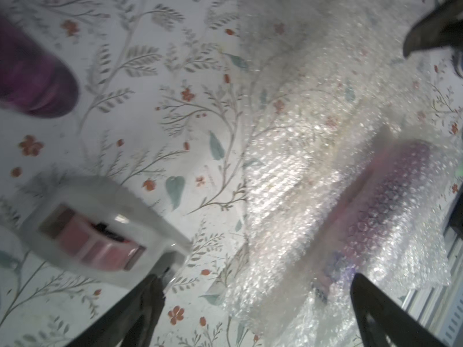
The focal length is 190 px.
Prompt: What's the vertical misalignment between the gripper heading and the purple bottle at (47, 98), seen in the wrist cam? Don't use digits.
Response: sixty-eight millimetres up

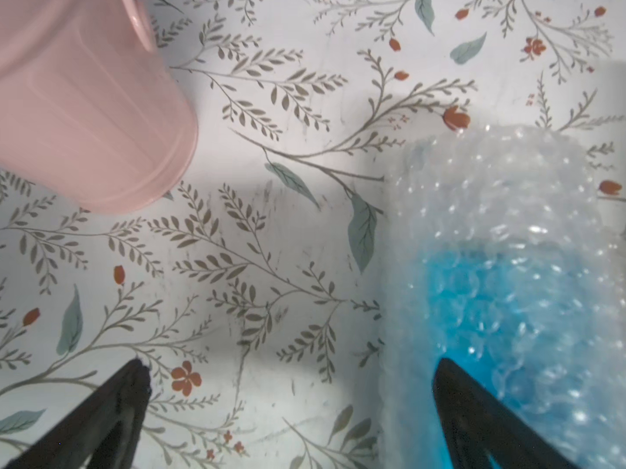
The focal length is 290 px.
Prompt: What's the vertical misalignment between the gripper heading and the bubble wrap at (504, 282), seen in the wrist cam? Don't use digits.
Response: twenty-four millimetres up

